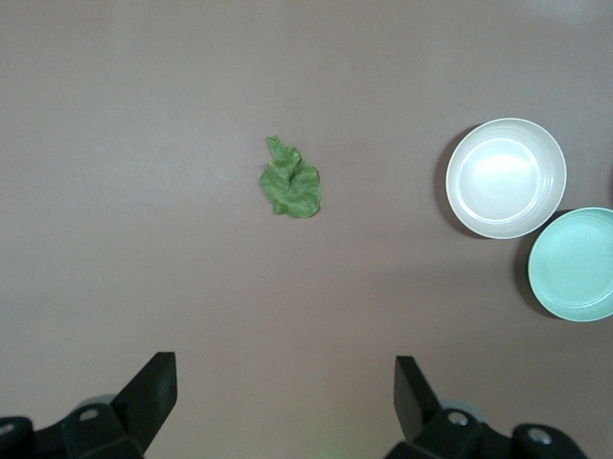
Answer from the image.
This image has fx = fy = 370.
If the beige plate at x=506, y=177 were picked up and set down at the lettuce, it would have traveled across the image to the left.
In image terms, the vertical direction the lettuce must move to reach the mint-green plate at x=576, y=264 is down.
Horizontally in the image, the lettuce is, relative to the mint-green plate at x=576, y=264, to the left.
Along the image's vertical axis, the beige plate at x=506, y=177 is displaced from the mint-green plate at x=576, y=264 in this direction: up.
